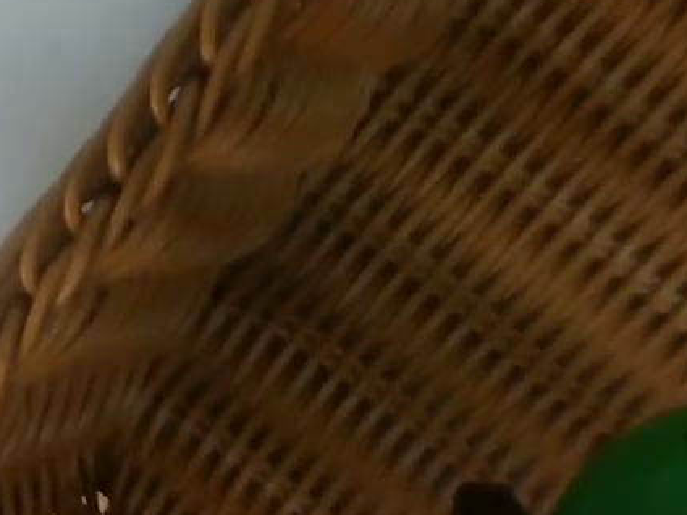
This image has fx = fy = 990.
I want to know how far the surface at (105, 336) is from the camera. Report lengths in cm.
Answer: Somewhere near 19.1cm.
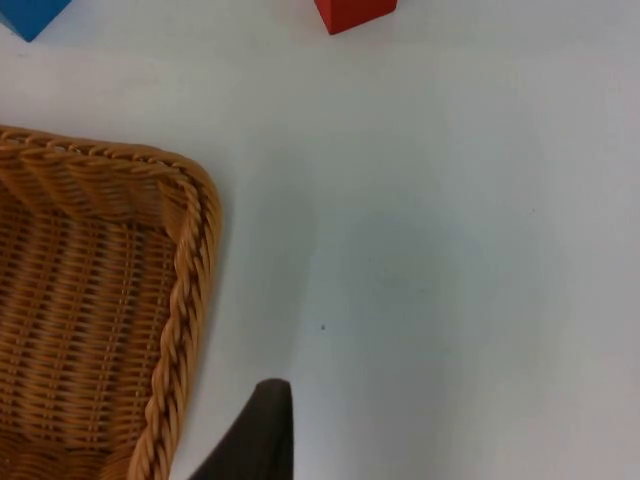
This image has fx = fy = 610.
I want to know how far the surface at (390, 323) is from the camera. Report lengths in cm.
Answer: Somewhere near 36.5cm.
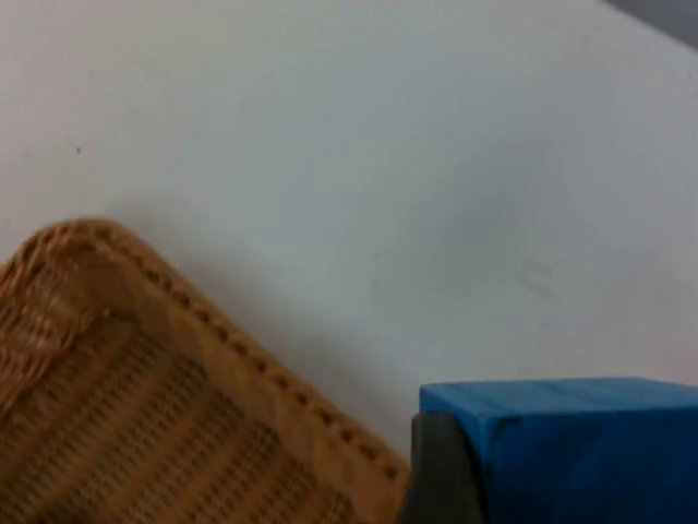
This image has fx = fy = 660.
I want to know how far the surface at (108, 370) is from the camera. Report lengths in cm.
Answer: Somewhere near 34.5cm.
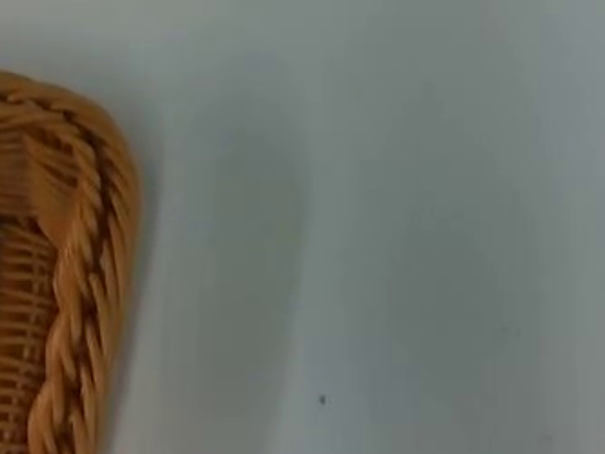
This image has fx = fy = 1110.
I want to know how far the surface at (436, 288) is from the camera. Report lengths in cm.
Answer: Somewhere near 37.4cm.
